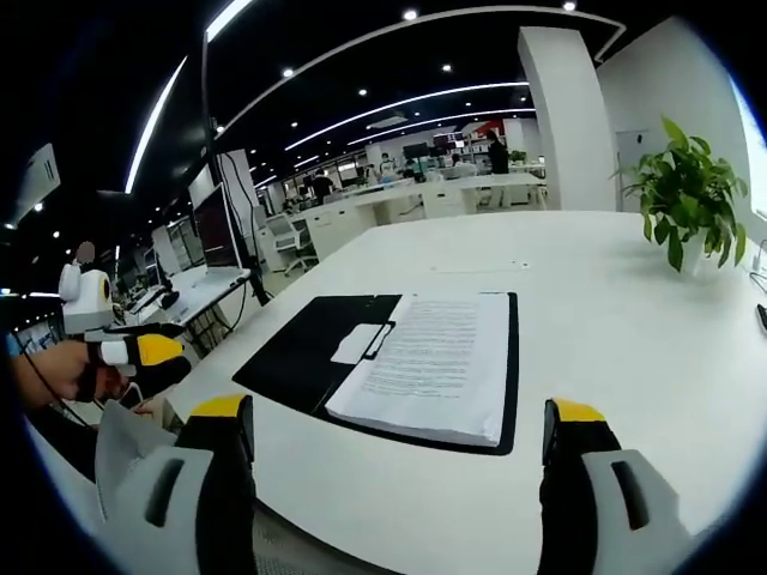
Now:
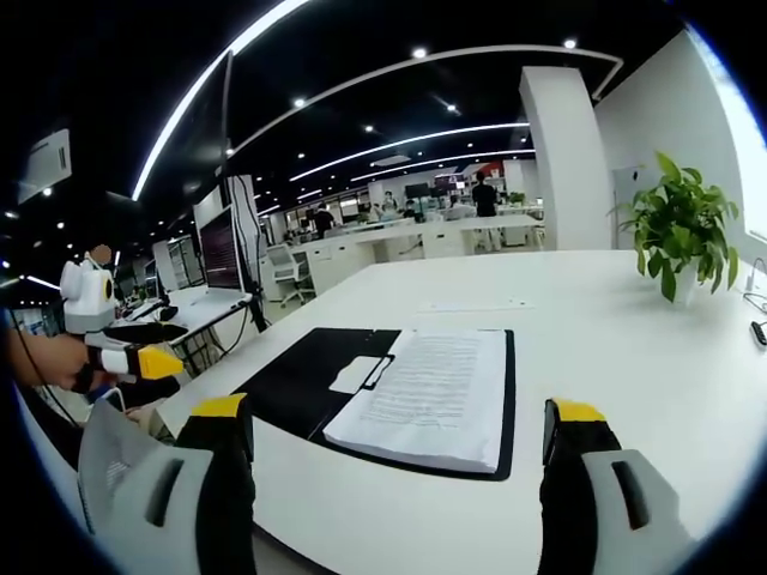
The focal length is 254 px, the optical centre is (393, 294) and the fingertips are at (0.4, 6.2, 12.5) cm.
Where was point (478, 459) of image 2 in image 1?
[480, 433]
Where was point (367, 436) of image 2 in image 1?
[369, 409]
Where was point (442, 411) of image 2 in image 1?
[444, 381]
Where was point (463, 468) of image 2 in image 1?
[465, 442]
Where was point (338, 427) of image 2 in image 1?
[340, 400]
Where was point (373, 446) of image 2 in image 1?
[375, 419]
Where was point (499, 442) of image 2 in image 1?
[501, 415]
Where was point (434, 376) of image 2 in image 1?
[435, 343]
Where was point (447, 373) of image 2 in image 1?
[448, 339]
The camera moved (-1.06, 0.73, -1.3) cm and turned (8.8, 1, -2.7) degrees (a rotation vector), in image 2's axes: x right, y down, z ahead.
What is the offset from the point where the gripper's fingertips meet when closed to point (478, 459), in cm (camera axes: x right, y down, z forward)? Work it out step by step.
In image 1: (480, 433)
Lens distortion: too large to triangulate
Depth by eye ≈ 20.5 cm
Right of the camera ≈ 8.5 cm
Down from the camera ≈ 16.7 cm
From the fingertips = (right, down, depth) − fingertips = (8.5, 16.7, 20.5) − (0.4, 6.2, 12.5) = (8.1, 10.5, 8.0) cm
Would the fingertips close on that exact spot? no
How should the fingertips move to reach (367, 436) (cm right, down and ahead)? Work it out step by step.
In image 1: (369, 409)
Lens distortion: too large to triangulate
Depth by eye ≈ 27.1 cm
Right of the camera ≈ -3.2 cm
Down from the camera ≈ 17.2 cm
From the fingertips = (right, down, depth) − fingertips = (-3.2, 17.2, 27.1) − (0.4, 6.2, 12.5) = (-3.6, 11.0, 14.6) cm
Would the fingertips close on that exact spot? no
